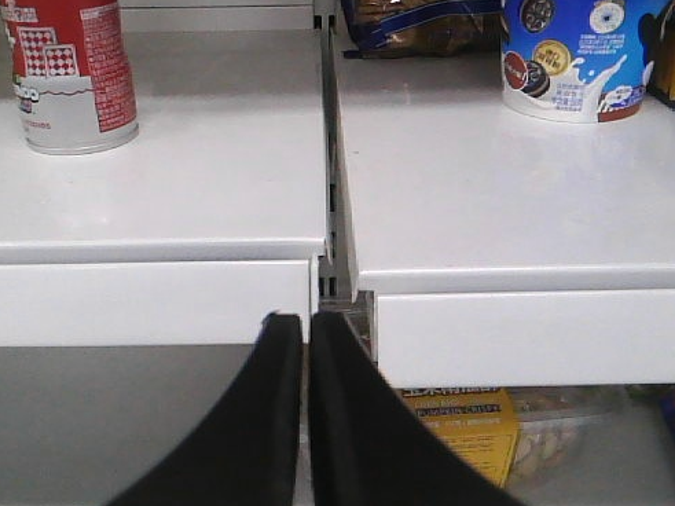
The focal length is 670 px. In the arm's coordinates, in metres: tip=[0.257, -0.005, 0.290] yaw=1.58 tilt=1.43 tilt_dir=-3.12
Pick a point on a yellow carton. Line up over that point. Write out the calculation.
Yellow carton: at (473, 420)
Going straight down, the gripper lands at: (309, 500)
Error right in the image ≈ 0.102 m
Error up in the image ≈ 0.219 m
Image right, in the arm's axes = (cos(yaw), sin(yaw)) = (cos(1.58), sin(1.58)) = (-0.009, 1.000)
Image up, in the arm's axes = (-sin(yaw), cos(yaw)) = (-1.000, -0.009)
Move = error right · image right + error up · image up = 0.102 · (-0.009, 1.000) + 0.219 · (-1.000, -0.009) = (-0.220, 0.100) m
Goal = tip + move = (0.257, -0.005) + (-0.220, 0.100) = (0.037, 0.095) m
Length of the move = √((-0.220)² + 0.100²) = 0.242 m
Lined up before moving (within 0.02 m)? 0.242 ≥ 0.02, so no
